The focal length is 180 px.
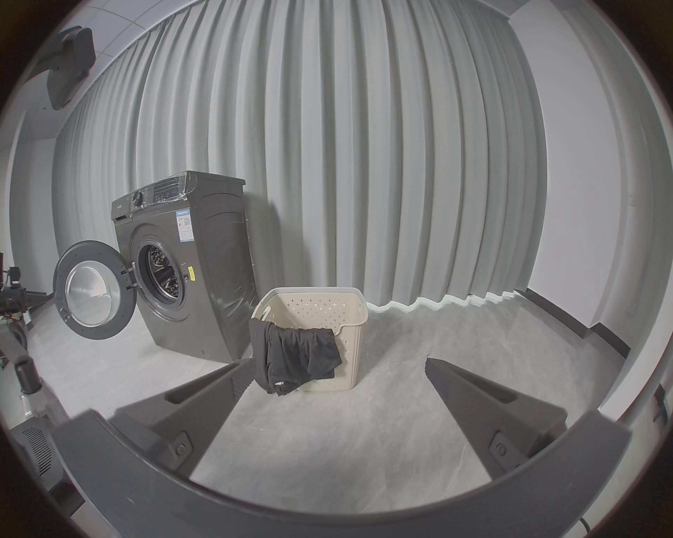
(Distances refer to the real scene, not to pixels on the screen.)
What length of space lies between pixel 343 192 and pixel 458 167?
0.735m

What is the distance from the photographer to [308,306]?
77.8cm

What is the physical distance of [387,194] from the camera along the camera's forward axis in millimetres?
980

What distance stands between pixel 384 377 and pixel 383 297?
0.580 metres

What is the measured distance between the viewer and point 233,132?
2.857ft

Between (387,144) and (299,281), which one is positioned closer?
(387,144)

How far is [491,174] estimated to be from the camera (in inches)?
35.34

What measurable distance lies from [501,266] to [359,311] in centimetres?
127.1

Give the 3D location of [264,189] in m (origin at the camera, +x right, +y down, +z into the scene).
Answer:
(-0.443, -0.483, 1.015)

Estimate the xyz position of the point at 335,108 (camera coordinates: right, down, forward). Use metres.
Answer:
(-0.010, -0.907, 0.825)

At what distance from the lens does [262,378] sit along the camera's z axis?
54.1cm

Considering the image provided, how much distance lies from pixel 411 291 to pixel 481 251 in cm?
61.4

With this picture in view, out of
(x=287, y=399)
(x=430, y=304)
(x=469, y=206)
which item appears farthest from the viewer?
(x=430, y=304)

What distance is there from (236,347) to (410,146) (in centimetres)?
142.3

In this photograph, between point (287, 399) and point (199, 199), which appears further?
point (287, 399)

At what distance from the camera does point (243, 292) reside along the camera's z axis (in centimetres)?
85.7

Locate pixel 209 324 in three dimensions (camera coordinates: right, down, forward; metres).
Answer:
(-0.533, 0.235, 0.647)

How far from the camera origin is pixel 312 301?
0.770 m

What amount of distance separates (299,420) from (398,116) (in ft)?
5.016

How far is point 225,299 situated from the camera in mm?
699

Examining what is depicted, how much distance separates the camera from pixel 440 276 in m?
1.167

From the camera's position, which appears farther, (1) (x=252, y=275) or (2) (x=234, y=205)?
(1) (x=252, y=275)

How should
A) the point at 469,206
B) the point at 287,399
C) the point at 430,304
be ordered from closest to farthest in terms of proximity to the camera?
the point at 287,399 → the point at 469,206 → the point at 430,304
